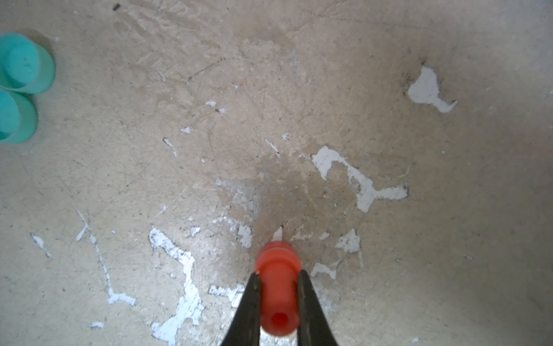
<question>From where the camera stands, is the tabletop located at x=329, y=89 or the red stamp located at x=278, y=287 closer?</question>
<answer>red stamp</answer>
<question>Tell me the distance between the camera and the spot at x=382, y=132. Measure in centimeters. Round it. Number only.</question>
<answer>12</answer>
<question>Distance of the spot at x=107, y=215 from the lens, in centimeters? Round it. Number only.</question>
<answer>11</answer>
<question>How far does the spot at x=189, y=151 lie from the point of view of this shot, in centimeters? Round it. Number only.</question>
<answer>11</answer>
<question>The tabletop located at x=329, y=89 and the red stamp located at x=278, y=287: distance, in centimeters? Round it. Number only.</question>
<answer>10</answer>
